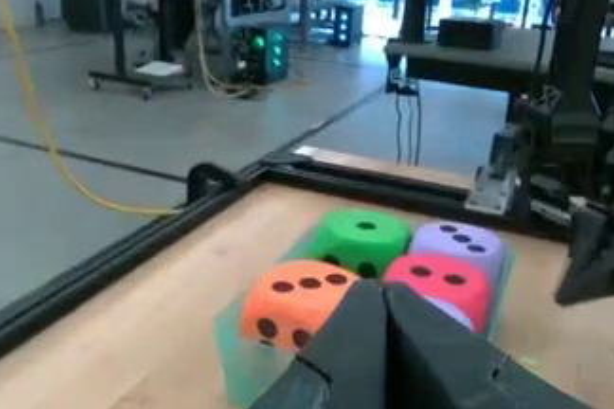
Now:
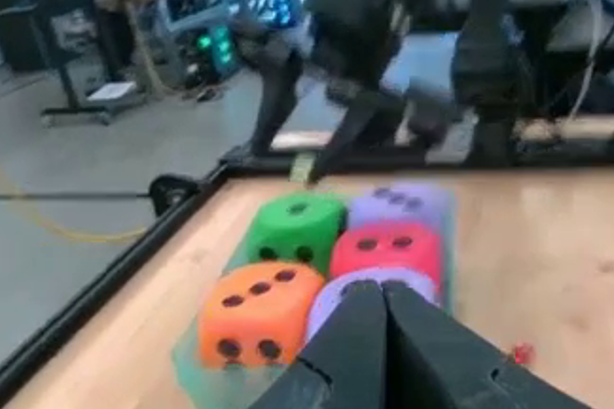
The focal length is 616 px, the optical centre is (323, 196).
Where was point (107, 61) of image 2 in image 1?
[161, 39]
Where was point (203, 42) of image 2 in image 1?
[258, 42]
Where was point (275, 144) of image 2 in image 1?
[319, 159]
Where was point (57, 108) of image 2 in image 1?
[103, 73]
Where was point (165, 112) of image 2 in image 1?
[206, 101]
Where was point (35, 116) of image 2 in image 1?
[80, 75]
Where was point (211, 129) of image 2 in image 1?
[248, 128]
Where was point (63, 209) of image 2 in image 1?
[88, 171]
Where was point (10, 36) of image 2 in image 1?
out of view
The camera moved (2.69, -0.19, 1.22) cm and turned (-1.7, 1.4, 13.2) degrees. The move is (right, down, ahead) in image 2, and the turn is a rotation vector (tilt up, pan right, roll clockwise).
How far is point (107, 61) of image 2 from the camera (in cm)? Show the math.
Match in image 1: (161, 39)
Lens distortion: small
Corrected for the turn = (161, 39) rotated by (1.7, -1.4, -13.2) degrees = (109, 62)
Shift in x = 109 - 107 = 2 px, too small to triangulate
Depth by eye: about 498.2 cm
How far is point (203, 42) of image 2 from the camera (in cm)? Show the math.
Match in image 1: (258, 42)
Lens distortion: small
Corrected for the turn = (258, 42) rotated by (1.7, -1.4, -13.2) degrees = (206, 43)
Shift in x = 206 - 203 = 3 px, too small to triangulate
Depth by eye: about 507.1 cm
